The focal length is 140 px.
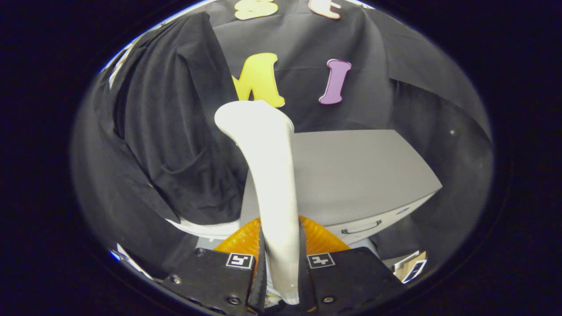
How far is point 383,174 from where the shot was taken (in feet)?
0.951

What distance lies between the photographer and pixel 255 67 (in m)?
0.456

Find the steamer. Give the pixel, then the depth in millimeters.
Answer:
(267, 176), 117 millimeters

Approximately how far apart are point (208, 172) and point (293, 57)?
57.8cm

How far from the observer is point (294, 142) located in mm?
419

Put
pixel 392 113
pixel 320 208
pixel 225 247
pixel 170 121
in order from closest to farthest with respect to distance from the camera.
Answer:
pixel 225 247 → pixel 170 121 → pixel 320 208 → pixel 392 113

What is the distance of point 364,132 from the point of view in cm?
44.7

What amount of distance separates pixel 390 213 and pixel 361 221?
92 mm

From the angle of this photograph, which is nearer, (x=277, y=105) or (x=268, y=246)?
(x=268, y=246)

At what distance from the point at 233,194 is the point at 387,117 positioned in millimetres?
885

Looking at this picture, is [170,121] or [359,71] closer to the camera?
[170,121]

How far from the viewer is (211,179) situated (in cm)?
26.4

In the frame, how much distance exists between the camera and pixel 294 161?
1.170ft

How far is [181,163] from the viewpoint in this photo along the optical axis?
0.223m

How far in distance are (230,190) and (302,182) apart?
0.518ft

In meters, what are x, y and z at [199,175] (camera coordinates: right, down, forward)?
(-0.158, 0.038, 0.249)

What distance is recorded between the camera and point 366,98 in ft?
2.044

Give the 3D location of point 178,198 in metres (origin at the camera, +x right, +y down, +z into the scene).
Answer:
(-0.244, 0.106, 0.271)
